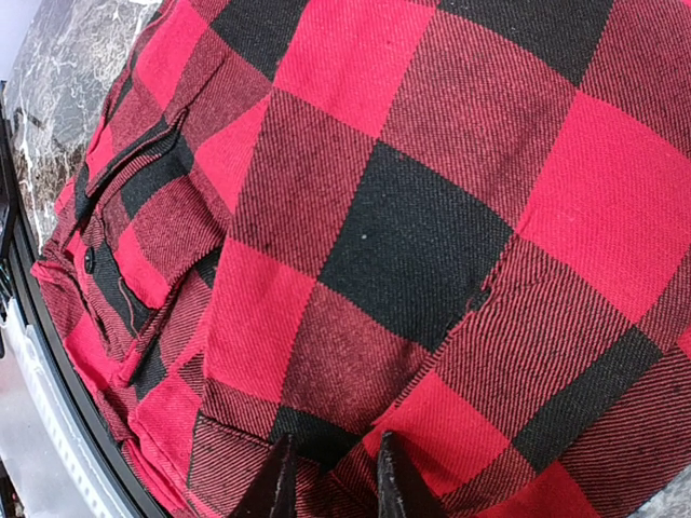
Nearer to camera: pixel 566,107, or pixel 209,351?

Pixel 566,107.

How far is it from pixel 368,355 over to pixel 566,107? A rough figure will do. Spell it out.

Seven centimetres.

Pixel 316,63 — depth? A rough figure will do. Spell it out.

Nine centimetres.

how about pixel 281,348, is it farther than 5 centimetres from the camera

Yes.

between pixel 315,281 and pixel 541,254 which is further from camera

Pixel 315,281.

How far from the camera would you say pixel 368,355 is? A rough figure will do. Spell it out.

Nine centimetres.

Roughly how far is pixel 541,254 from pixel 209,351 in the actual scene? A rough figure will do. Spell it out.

Nine centimetres.

